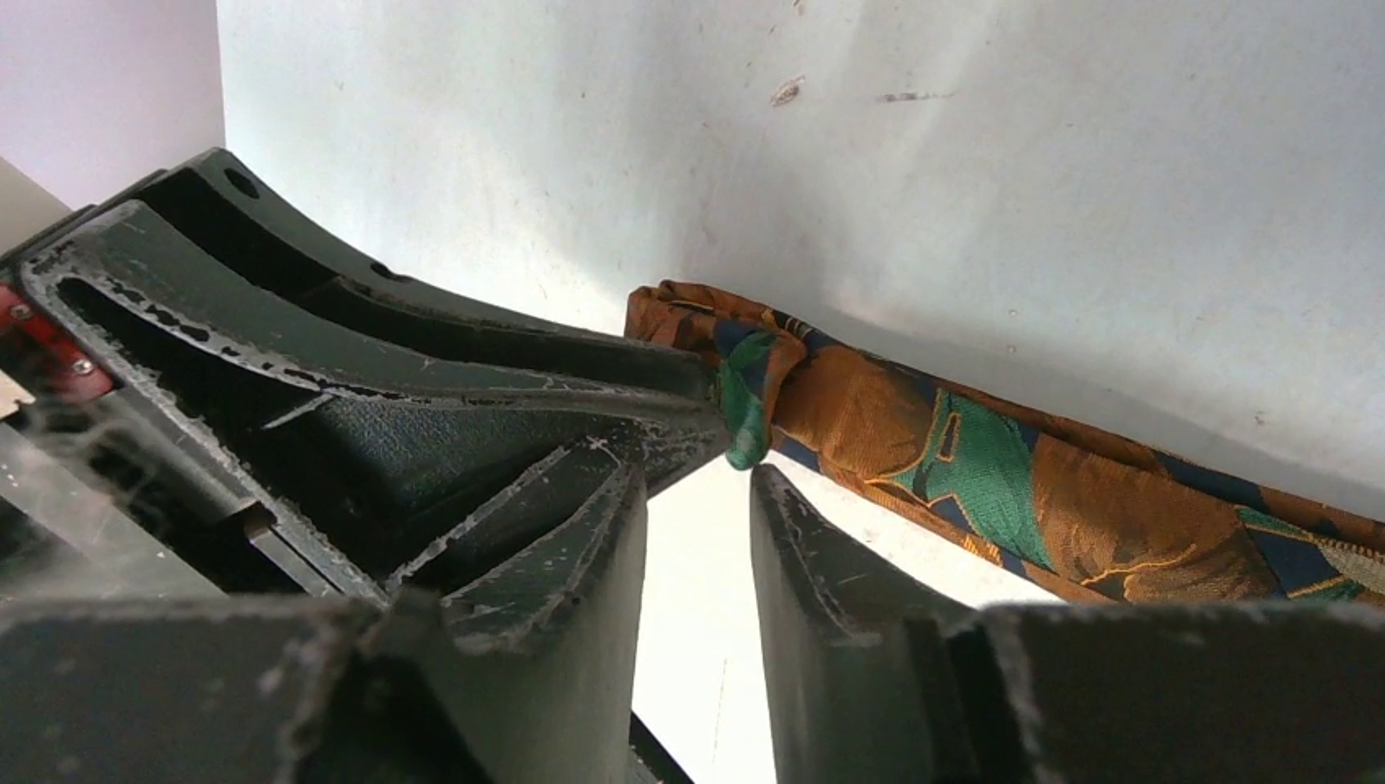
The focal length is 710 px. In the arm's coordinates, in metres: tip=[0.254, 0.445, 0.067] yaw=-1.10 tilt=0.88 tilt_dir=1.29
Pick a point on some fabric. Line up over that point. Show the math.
Fabric: pixel (1083, 510)
Where the gripper would land: (810, 419)
Error right in the picture ≈ 0.066 m
Error up in the picture ≈ -0.003 m
Picture right, in the arm's axes = (cos(yaw), sin(yaw)) = (cos(-1.10), sin(-1.10)) = (0.454, -0.891)
Picture up, in the arm's axes = (-sin(yaw), cos(yaw)) = (0.891, 0.454)
Move = error right · picture right + error up · picture up = 0.066 · (0.454, -0.891) + (-0.003) · (0.891, 0.454) = (0.027, -0.060) m
New position = tip + move = (0.254, 0.445) + (0.027, -0.060) = (0.281, 0.385) m
Length of the move = √(0.027² + (-0.060)²) = 0.066 m
Lined up before moving (within 0.02 m)? 0.066 ≥ 0.02, so no
